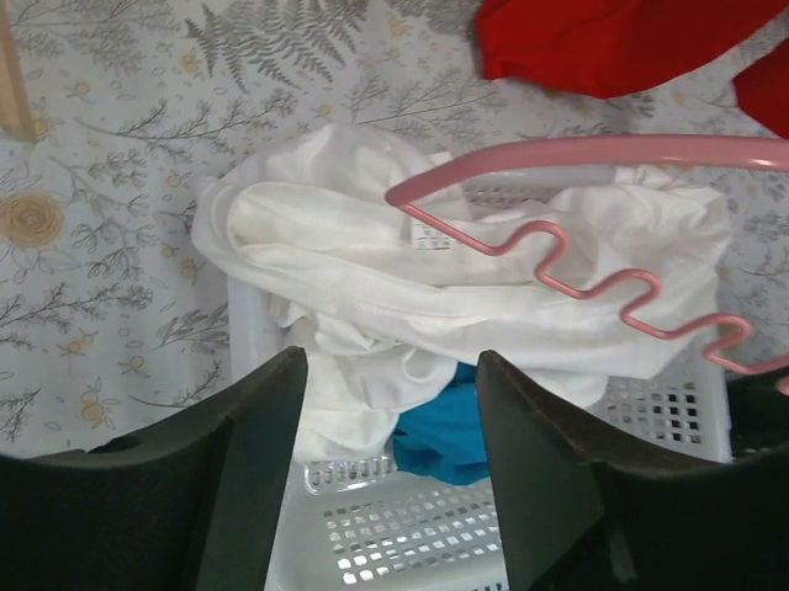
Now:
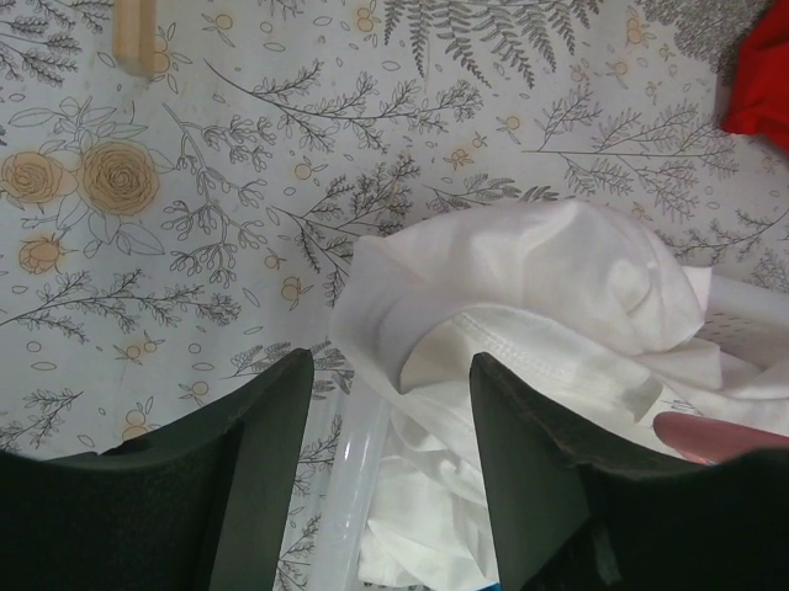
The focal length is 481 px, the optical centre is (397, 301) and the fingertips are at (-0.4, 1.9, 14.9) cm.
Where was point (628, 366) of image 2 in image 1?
[388, 209]
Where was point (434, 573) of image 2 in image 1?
[350, 435]
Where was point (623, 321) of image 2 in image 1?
[378, 185]
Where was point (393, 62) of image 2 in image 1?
[221, 87]
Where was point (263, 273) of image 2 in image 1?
[163, 263]
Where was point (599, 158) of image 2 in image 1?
[399, 119]
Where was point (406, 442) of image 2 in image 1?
[281, 321]
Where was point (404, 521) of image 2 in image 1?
[310, 395]
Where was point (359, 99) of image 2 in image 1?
[202, 119]
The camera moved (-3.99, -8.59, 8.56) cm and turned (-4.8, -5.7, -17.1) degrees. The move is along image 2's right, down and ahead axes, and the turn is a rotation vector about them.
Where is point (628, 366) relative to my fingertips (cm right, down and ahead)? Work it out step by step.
In image 1: (388, 209)
Lens distortion: small
Corrected for the turn = (388, 209) rotated by (4.8, 5.7, 17.1) degrees = (470, 175)
Parallax in y = 175 − 366 = -191 px
Pixels from centre = 175 − 301 = -126 px
Depth = (focal length × move down − pixels from centre × move ahead) / parallax = (481 × (-8.59) − (-126) × 8.56) / (-191) = (-4131.79 − (-1078.56)) / (-191) = -3053.23 / (-191) = 16.0 cm
Right of the camera = (x − centre x) × depth / focal length = (628 − 397) × 16.0 / 481 = 7.7 cm
Down from the camera = (y − centre y) × depth / focal length = (366 − 301) × 16.0 / 481 = 2.2 cm
From the fingertips = (right, down, depth) − fingertips = (7.7, 2.2, 16.0) − (-0.4, 1.9, 14.9) = (8.1, 0.3, 1.1) cm
Between the fingers? no
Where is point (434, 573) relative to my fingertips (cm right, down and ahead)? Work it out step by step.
In image 1: (350, 435)
Lens distortion: small
Corrected for the turn = (350, 435) rotated by (4.8, 5.7, 17.1) degrees = (367, 380)
Parallax in y = 380 − 573 = -193 px
Pixels from centre = 380 − 301 = 79 px
Depth = (focal length × move down − pixels from centre × move ahead) / parallax = (481 × (-8.59) − 79 × 8.56) / (-193) = (-4131.79 − 676.24) / (-193) = -4808.03 / (-193) = 24.9 cm
Right of the camera = (x − centre x) × depth / focal length = (434 − 397) × 24.9 / 481 = 1.9 cm
Down from the camera = (y − centre y) × depth / focal length = (573 − 301) × 24.9 / 481 = 14.1 cm
From the fingertips = (right, down, depth) − fingertips = (1.9, 14.1, 24.9) − (-0.4, 1.9, 14.9) = (2.3, 12.2, 10.0) cm
Between the fingers? no
